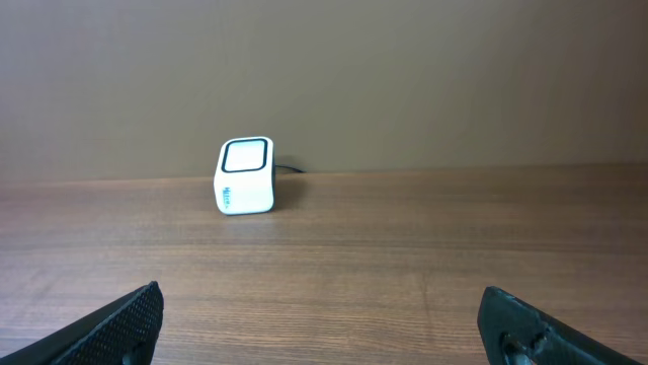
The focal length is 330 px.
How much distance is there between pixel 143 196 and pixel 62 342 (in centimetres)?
61.5

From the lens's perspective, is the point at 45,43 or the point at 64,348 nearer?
the point at 64,348

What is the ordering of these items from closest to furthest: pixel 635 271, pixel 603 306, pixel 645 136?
pixel 603 306
pixel 635 271
pixel 645 136

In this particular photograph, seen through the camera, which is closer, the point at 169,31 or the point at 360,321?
the point at 360,321

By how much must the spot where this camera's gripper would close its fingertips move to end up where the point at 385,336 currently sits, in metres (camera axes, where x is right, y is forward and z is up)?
(0.059, 0.205, -0.107)

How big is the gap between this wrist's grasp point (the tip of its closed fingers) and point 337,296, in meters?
0.269

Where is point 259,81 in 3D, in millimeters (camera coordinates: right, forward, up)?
(-108, 577, 175)

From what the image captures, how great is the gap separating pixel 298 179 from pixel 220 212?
15.9 centimetres

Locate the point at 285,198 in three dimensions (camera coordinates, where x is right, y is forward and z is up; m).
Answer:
(-0.061, 0.557, -0.028)

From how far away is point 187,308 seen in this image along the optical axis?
348 mm

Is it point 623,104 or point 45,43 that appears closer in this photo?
point 623,104

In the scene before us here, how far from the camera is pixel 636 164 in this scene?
573mm

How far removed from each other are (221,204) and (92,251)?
18.5 centimetres

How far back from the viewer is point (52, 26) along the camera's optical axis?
0.566 meters

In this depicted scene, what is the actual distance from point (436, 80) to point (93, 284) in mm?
576

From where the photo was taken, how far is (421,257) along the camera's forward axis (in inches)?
15.57

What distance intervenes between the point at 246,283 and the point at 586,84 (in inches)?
23.86

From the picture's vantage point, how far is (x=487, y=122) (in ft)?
1.876

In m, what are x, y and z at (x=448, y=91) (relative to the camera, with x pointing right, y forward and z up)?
(0.216, 0.556, 0.152)

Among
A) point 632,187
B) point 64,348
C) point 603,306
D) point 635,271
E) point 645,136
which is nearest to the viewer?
point 64,348

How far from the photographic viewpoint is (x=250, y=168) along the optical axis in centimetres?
51.6

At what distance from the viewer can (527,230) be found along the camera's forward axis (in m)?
0.426

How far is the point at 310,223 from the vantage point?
482mm

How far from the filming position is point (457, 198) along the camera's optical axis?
1.688 feet

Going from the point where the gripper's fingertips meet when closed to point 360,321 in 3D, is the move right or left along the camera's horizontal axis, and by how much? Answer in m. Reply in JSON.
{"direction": "right", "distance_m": 0.039}

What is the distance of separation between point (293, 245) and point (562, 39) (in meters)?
0.517

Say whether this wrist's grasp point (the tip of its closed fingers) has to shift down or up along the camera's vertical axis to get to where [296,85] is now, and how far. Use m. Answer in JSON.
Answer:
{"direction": "up", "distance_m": 0.202}
